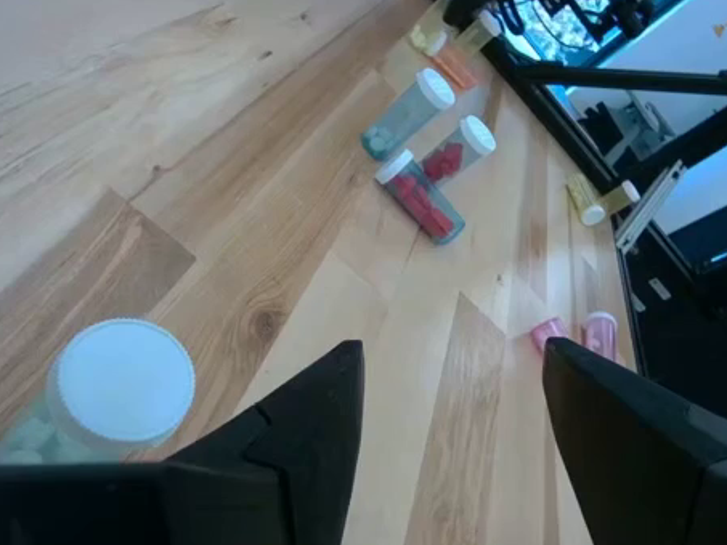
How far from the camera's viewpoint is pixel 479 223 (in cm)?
39.8

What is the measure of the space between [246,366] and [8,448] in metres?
0.078

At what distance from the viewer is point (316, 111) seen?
32.1 cm

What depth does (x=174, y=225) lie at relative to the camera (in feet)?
0.692

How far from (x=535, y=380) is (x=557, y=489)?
0.071 metres

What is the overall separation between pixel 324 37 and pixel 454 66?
0.216 metres

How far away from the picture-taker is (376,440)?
8.84 inches

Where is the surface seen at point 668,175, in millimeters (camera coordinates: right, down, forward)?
(404, -129, 653)

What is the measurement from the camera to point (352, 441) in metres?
0.091

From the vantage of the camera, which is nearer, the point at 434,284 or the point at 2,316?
the point at 2,316

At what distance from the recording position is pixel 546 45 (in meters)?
0.684

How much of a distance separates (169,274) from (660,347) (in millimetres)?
833

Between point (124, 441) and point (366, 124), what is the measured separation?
292mm

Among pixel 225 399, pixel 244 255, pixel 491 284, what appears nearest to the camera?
pixel 225 399

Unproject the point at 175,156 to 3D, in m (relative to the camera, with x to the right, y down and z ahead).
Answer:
(-0.080, -0.050, 0.230)

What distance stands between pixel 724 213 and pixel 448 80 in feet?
1.945

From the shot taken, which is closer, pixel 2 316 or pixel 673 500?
pixel 673 500

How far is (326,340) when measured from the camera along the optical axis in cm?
23.4

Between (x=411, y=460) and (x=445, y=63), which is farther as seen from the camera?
(x=445, y=63)

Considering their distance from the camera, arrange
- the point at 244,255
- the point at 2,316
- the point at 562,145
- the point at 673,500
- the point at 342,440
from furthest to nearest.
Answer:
the point at 562,145 > the point at 244,255 > the point at 2,316 > the point at 342,440 > the point at 673,500

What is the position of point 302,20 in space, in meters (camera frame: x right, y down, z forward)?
(-0.042, -0.177, 0.367)

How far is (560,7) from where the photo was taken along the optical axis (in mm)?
643

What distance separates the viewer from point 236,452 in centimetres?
6.3
